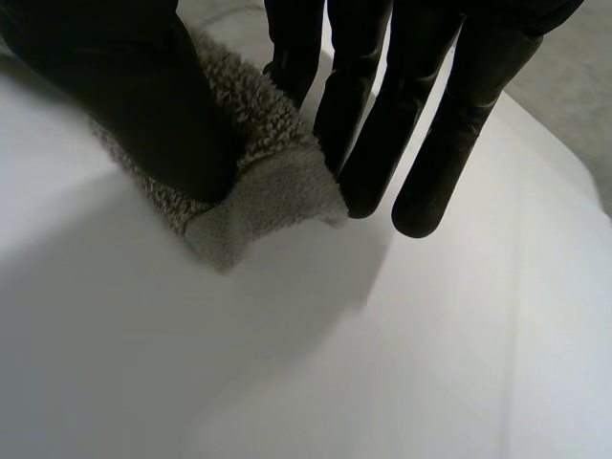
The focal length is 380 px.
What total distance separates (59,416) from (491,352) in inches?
6.51

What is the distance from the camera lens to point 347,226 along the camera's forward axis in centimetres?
17.1

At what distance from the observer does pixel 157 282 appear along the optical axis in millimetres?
111

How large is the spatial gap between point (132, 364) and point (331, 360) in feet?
0.202

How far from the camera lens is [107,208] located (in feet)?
0.383

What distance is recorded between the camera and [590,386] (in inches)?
7.62

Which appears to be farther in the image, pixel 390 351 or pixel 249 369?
pixel 390 351

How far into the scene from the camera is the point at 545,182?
36.9cm

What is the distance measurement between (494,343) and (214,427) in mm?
137

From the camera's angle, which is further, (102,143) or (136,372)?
(102,143)

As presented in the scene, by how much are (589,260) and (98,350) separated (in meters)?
0.350

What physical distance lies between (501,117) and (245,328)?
44.0 cm

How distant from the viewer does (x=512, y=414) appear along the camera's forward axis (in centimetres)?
15.3

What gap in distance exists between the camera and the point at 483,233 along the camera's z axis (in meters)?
0.233

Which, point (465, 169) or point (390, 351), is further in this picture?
point (465, 169)

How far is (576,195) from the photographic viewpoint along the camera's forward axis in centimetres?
39.9

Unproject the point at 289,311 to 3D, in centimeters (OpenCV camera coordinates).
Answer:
(-0.5, 2.9, 12.9)

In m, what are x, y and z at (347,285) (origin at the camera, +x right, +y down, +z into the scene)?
(0.018, 0.023, 0.150)

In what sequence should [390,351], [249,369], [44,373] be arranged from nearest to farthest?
[44,373]
[249,369]
[390,351]

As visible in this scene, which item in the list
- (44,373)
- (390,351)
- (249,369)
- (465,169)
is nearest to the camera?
(44,373)

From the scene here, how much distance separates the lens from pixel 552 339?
202mm

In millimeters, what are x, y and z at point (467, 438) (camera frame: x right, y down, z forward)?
(59, 76, 134)

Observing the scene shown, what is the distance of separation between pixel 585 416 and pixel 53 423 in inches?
8.55
